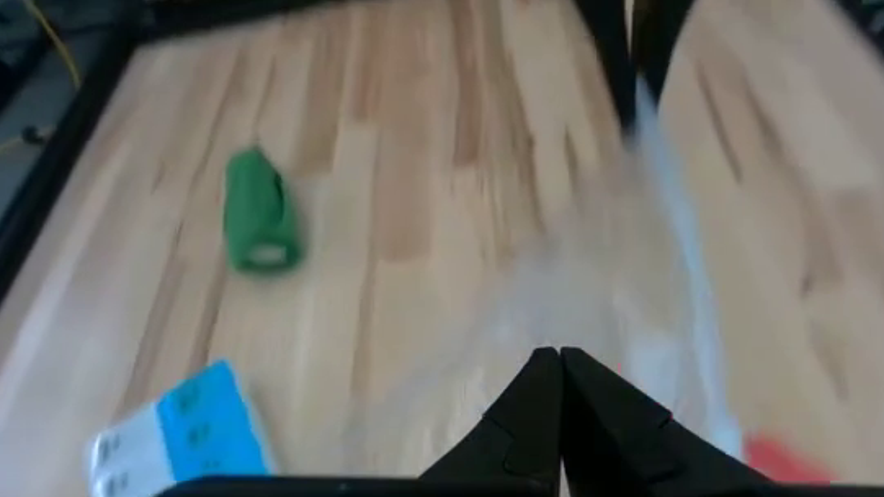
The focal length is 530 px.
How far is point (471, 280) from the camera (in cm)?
36.5
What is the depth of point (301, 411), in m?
0.331
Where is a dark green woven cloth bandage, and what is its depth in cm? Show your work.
Location: (263, 239)
Edge pixels: (225, 216), (290, 204)
Size in pixels = √((290 - 225)² + (216 - 204)²) = 66 px
Actual size ≈ 4.7 cm
Depth = focal length × actual size / size in pixels = 530 × 4.7 / 66 = 37.7 cm
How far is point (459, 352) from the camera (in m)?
0.336
